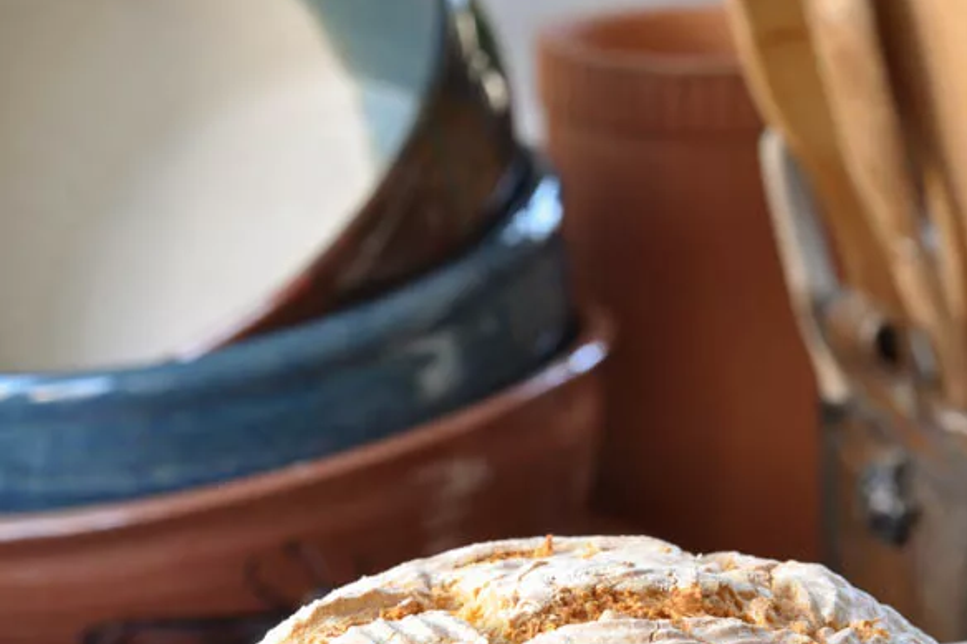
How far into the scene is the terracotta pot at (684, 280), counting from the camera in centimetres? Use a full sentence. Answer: The camera sees the terracotta pot at (684, 280) at a depth of 114.8cm.
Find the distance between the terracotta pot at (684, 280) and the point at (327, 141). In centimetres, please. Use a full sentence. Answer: The vector from the terracotta pot at (684, 280) to the point at (327, 141) has a length of 13.8cm.
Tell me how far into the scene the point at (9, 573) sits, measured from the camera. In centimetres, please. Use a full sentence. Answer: The distance from the camera to the point at (9, 573) comes out to 97.2cm.
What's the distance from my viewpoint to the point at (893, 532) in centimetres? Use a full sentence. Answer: The point at (893, 532) has a depth from the camera of 104.0cm.
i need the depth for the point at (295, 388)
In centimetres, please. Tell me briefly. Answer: From the lens, the point at (295, 388) is about 99.5cm away.
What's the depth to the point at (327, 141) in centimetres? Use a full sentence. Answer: Seen from the camera, the point at (327, 141) lies at a depth of 117.0cm.
